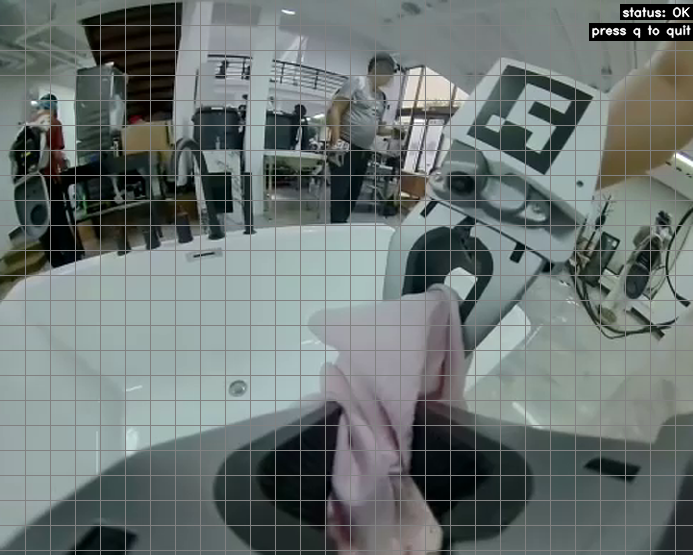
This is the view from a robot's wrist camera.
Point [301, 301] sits 87.7cm from the camera.
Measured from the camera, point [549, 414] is 73.1cm away.
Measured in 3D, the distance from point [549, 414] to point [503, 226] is 138.1cm.
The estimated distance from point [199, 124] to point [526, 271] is 340.6cm.
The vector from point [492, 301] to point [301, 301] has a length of 80.8cm.
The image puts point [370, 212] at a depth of 391.2cm.
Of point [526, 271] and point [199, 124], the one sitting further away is point [199, 124].
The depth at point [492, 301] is 12.3cm.
